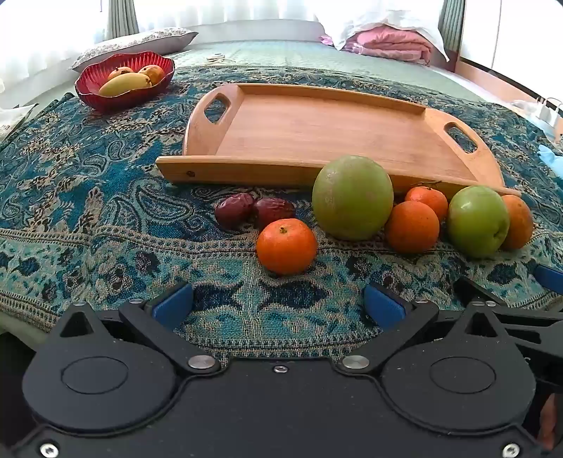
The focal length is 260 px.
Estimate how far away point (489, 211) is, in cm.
14.9
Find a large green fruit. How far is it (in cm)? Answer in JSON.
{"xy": [351, 197], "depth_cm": 15.6}
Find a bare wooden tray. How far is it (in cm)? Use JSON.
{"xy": [316, 124], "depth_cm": 30.8}
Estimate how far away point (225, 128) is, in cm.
28.2
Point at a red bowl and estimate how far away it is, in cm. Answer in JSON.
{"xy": [90, 90], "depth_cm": 37.1}
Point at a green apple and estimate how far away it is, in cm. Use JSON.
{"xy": [478, 219], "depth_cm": 15.2}
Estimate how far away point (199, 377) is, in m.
0.05
